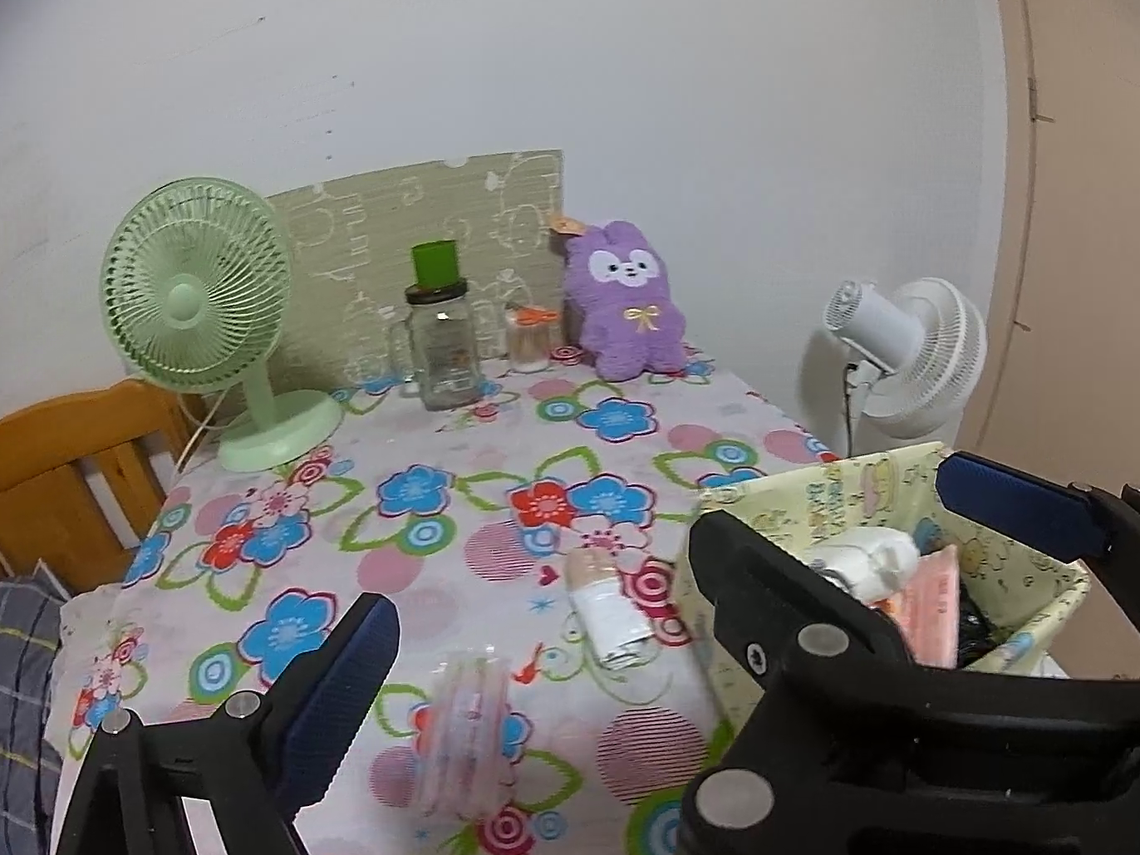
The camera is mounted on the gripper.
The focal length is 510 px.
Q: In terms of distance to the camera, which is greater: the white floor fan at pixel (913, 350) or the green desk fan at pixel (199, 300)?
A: the white floor fan
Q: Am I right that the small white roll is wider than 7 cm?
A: no
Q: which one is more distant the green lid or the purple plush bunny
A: the purple plush bunny
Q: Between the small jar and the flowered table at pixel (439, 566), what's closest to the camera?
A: the flowered table
